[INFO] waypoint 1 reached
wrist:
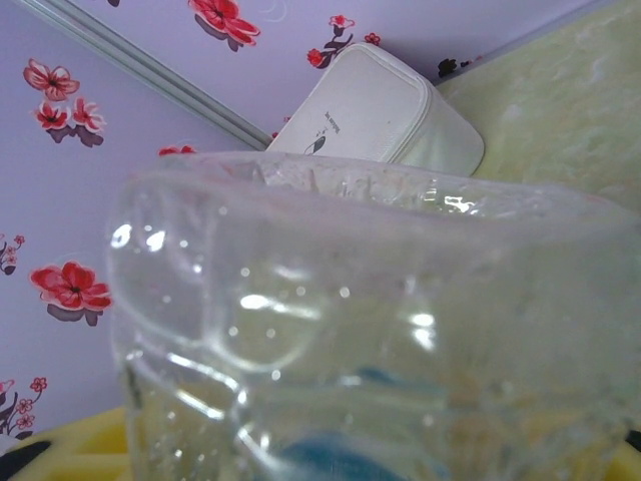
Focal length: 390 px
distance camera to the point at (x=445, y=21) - 43.7 cm
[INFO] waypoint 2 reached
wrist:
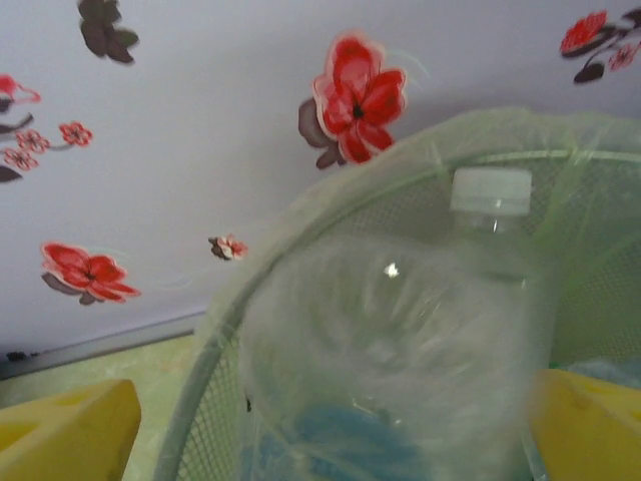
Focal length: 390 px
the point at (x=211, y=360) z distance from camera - 14.3 cm
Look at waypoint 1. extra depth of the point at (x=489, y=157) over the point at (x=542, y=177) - 5.2 cm
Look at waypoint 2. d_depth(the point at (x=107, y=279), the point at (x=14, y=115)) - 15.9 cm
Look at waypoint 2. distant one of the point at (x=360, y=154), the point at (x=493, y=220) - The point at (x=360, y=154)
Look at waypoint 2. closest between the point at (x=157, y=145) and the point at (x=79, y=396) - The point at (x=79, y=396)
